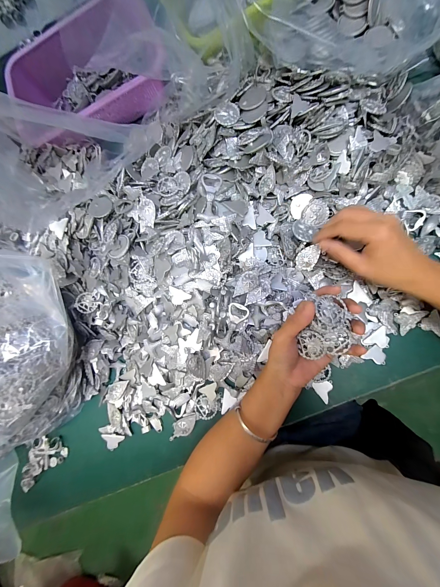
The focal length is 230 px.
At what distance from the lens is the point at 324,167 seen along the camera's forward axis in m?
0.336

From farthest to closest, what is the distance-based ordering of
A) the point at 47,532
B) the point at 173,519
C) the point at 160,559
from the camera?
the point at 47,532
the point at 173,519
the point at 160,559

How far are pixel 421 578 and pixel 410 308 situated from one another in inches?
10.30

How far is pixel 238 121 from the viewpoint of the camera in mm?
342

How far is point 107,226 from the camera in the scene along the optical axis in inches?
14.65

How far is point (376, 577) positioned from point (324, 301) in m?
0.208

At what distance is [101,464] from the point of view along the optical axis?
38.4cm

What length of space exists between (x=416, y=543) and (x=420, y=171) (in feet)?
1.291

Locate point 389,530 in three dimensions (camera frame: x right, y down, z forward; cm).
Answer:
(13.1, 18.3, 17.8)

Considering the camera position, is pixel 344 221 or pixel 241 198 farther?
pixel 241 198

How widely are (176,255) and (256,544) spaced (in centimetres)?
31.8

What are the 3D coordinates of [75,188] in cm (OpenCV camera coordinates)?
(-25.3, -18.3, 40.5)

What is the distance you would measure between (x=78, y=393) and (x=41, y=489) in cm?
18.1

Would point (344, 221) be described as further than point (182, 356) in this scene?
No

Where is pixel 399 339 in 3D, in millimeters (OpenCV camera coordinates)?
(242, 62, 312)

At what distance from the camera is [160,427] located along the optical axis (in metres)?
0.368

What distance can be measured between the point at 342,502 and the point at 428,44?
493 millimetres

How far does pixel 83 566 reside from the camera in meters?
1.019

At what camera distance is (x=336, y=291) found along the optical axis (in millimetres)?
247

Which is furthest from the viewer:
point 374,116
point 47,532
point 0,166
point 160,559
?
point 47,532

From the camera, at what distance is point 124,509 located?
44.14 inches

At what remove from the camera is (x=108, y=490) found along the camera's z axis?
376 millimetres

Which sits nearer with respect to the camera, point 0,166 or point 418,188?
point 418,188
